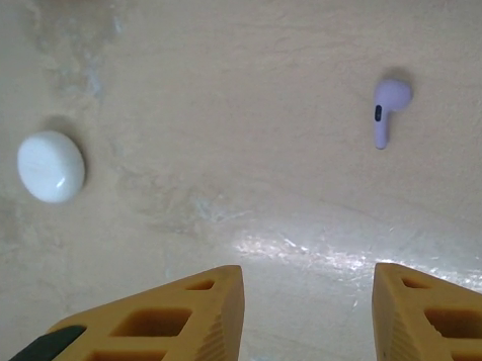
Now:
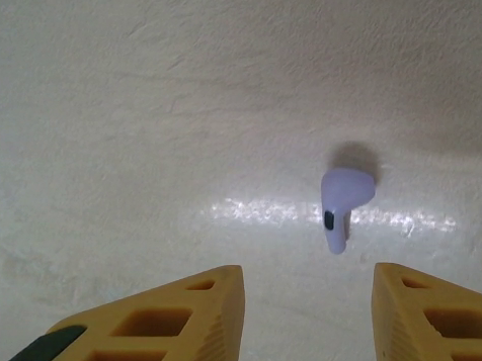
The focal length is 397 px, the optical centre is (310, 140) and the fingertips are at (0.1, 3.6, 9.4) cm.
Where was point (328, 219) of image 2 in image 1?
[377, 112]
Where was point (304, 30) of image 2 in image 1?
out of view
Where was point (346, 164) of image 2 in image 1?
[393, 78]
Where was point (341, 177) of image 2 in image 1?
[390, 85]
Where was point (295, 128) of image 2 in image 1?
[358, 59]
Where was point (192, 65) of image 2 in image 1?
[293, 17]
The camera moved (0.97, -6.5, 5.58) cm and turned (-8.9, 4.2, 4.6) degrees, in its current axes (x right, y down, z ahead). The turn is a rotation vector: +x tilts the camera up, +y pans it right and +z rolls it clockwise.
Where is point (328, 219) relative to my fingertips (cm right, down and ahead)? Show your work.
Match in image 1: (377, 112)
Lens distortion: small
With the camera's turn undone = (377, 112) rotated by (8.9, -4.2, -4.6) degrees = (344, 45)
Disparity in y = 45 - 219 = -174 px
Pixels from centre = 45 - 140 = -95 px
Depth = (focal length * move down - pixels from centre * move ahead) / disparity = (397 * (-6.5) - (-95) * 5.58) / (-174) = (-2580.5 - (-530.1)) / (-174) = -2050.4 / (-174) = 11.8 cm
Right of the camera = (x - centre x) * depth / focal length = (328 - 310) * 11.8 / 397 = 0.5 cm
Down from the camera = (y - centre y) * depth / focal length = (219 - 140) * 11.8 / 397 = 2.3 cm
From the fingertips = (right, down, depth) - fingertips = (0.5, 2.3, 11.8) - (0.1, 3.6, 9.4) = (0.4, -1.3, 2.4) cm
Is that point where the fingertips would close? no
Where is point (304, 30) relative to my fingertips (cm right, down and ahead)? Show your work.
Match in image 1: out of view, so can't triangulate
Estimated depth ~ 11.3 cm
Right of the camera = (x - centre x) * depth / focal length = (304 - 310) * 11.3 / 397 = -0.2 cm
Down from the camera = (y - centre y) * depth / focal length = (30 - 140) * 11.3 / 397 = -3.1 cm
From the fingertips = (right, down, depth) - fingertips = (-0.2, -3.1, 11.3) - (0.1, 3.6, 9.4) = (-0.3, -6.7, 1.9) cm
Is that point where the fingertips would close? no
